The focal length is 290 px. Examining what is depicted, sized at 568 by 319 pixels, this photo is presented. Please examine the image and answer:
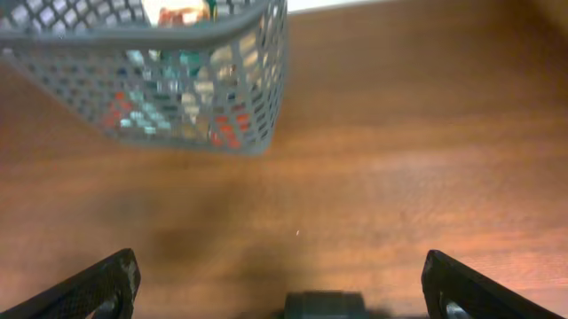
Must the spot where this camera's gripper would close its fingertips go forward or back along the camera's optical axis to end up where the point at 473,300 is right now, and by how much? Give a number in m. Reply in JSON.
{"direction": "back", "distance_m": 0.024}

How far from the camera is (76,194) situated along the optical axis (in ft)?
1.73

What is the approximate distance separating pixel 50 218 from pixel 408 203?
0.61 m

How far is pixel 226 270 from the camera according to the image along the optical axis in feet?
1.37

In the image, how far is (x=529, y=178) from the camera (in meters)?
0.44

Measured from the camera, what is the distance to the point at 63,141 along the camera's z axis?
1.995 feet

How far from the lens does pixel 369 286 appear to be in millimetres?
382

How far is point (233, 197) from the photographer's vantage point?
18.98 inches

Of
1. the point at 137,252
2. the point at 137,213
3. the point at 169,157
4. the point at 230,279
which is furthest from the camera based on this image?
the point at 169,157

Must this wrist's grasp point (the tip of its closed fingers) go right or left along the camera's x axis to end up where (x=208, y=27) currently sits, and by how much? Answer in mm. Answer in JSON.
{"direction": "left", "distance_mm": 70}

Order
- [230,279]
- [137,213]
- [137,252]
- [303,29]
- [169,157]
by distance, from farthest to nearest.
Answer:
[303,29] > [169,157] > [137,213] > [137,252] > [230,279]

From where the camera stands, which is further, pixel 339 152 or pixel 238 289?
pixel 339 152

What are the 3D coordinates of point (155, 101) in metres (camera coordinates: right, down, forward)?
(-0.181, -0.083, 0.413)

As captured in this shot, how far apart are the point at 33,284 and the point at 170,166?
27.1cm

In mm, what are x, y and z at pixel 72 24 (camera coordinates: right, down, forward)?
(-374, -241, 510)

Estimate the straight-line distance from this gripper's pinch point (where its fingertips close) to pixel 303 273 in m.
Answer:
0.33

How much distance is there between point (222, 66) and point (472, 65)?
1.739 feet

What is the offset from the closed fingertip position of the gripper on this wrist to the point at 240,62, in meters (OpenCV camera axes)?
(-0.046, -0.144, 0.231)

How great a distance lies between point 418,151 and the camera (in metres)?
0.49

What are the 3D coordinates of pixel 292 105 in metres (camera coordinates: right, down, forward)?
(0.022, -0.109, 0.583)

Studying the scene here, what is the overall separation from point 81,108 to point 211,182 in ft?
0.80

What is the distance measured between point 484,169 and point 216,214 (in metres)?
0.43

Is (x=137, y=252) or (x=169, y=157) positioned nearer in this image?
(x=137, y=252)

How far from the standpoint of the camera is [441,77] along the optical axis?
1.880 feet

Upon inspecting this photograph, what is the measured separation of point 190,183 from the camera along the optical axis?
0.51m

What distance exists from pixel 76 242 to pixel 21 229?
0.390ft
